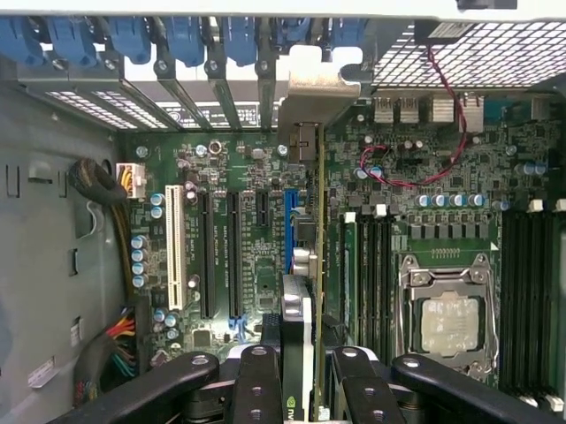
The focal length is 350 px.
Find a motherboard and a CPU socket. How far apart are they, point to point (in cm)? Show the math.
Motherboard: pixel (411, 264), depth ≈ 25.9 cm
CPU socket: pixel (447, 313), depth ≈ 25.5 cm
Offset in the image plane ≈ 4.4 cm
Depth offset = 25.9 − 25.5 = 0.4 cm
Total distance = √(offset in the image plane² + depth offset²) = √(4.4² + 0.4²) = 4.4 cm
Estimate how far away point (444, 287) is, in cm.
25.6
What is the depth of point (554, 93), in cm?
22.7
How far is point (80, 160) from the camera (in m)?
0.190
